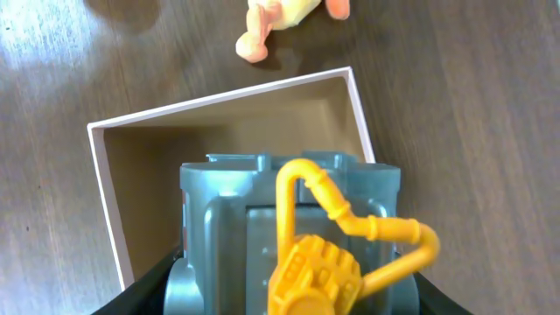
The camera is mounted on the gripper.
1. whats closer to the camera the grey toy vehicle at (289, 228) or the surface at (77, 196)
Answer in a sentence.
Between the grey toy vehicle at (289, 228) and the surface at (77, 196), the one more in the foreground is the grey toy vehicle at (289, 228).
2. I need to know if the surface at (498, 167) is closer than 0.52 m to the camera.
yep
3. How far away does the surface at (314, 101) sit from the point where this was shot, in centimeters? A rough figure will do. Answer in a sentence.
The z-distance from the camera to the surface at (314, 101) is 29 cm.
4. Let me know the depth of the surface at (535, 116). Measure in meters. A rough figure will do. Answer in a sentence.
Looking through the camera, the surface at (535, 116) is about 0.31 m away.
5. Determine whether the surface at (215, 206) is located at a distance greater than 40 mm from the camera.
yep
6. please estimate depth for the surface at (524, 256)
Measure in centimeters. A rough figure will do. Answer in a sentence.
The range from the camera to the surface at (524, 256) is 30 cm.
